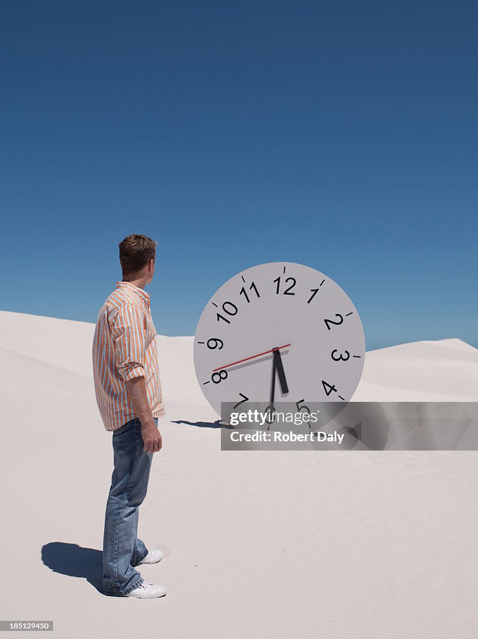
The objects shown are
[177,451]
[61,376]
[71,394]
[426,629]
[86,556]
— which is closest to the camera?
[426,629]

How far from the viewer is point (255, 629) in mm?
2689

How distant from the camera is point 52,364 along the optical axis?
19.9m

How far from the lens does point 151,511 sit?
452 centimetres

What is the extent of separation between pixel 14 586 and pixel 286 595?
62.0 inches

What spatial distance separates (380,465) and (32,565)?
14.7 feet

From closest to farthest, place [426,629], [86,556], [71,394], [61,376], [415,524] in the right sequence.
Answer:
[426,629] < [86,556] < [415,524] < [71,394] < [61,376]

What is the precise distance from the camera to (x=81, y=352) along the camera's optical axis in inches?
900

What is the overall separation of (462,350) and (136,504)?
34.3 m

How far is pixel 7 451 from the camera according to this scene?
6.51 m

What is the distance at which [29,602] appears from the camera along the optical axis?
9.37 ft

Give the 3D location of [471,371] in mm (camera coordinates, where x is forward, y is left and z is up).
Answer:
(24234, -10770, -2414)

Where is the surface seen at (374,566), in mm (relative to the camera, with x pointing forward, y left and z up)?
(3471, -896, -1642)

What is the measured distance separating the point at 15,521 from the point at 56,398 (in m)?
7.04

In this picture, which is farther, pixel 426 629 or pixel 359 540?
pixel 359 540

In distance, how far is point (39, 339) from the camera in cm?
2334

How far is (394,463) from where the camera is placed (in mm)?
6695

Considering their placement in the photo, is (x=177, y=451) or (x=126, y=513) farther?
(x=177, y=451)

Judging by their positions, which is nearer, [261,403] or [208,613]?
[208,613]

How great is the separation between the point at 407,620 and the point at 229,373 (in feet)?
16.9

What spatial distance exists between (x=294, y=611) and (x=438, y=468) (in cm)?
418

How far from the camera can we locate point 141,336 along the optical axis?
2.75m

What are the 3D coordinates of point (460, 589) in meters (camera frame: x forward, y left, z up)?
(3.18, -1.34, -1.64)
